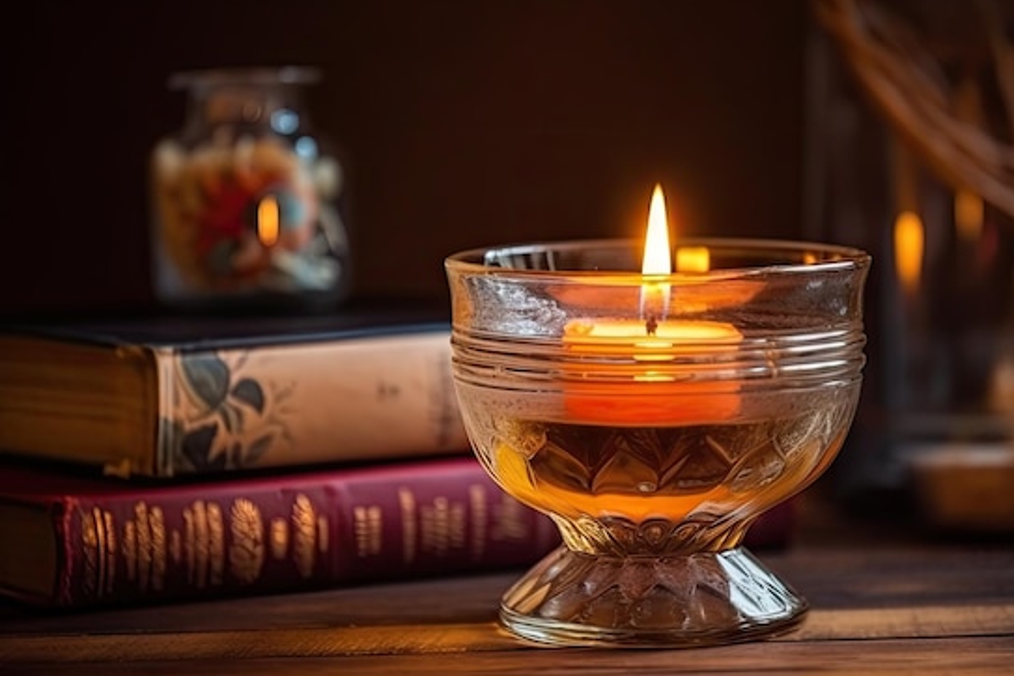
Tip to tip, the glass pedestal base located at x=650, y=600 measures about 7.3 cm.
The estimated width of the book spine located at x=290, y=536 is 2.7 cm.
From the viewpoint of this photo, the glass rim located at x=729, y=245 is 81.3 cm away.
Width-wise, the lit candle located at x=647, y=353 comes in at 4.1 cm.
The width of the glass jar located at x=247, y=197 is 7.0 cm.
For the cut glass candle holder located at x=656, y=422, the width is 9.7 cm.
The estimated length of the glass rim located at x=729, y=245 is 10.6 cm.
